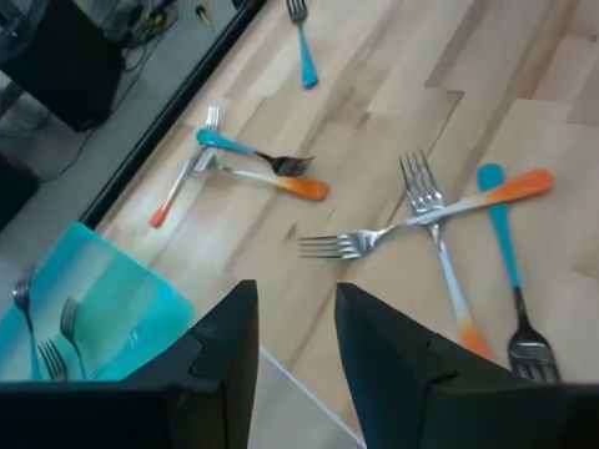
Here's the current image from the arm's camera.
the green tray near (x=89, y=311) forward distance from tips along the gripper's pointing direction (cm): 31.4
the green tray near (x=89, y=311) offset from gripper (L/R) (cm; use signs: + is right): -21.3
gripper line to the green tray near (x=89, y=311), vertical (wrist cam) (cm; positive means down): 19.7
